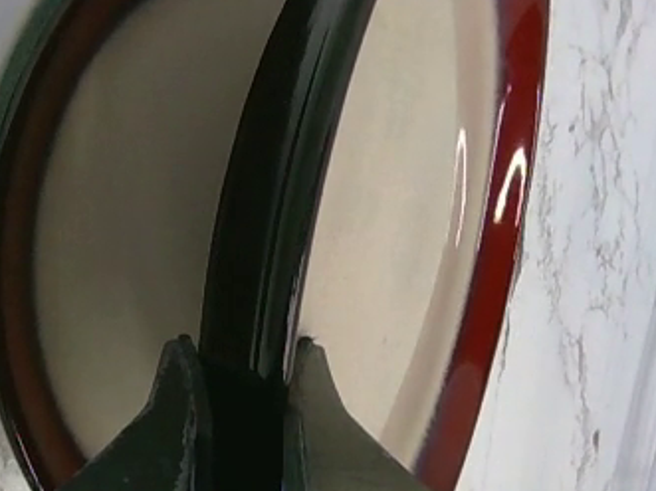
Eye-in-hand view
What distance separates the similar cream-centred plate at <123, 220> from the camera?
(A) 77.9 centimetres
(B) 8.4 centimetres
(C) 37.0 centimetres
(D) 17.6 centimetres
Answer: (D)
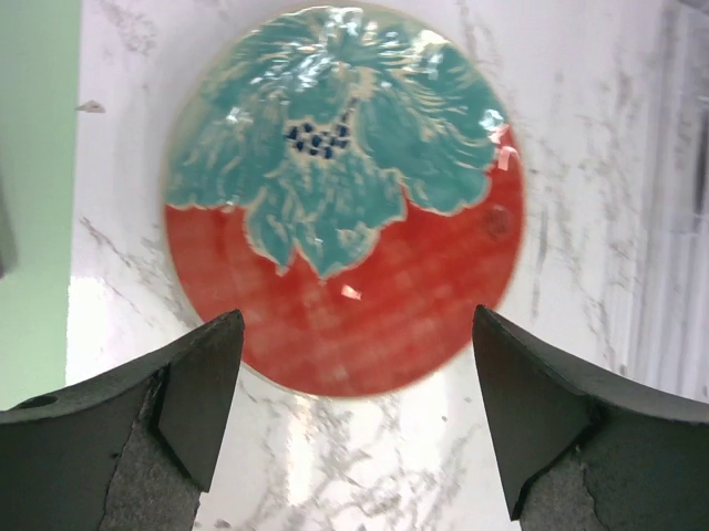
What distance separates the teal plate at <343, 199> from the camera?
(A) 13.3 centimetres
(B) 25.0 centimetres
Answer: (B)
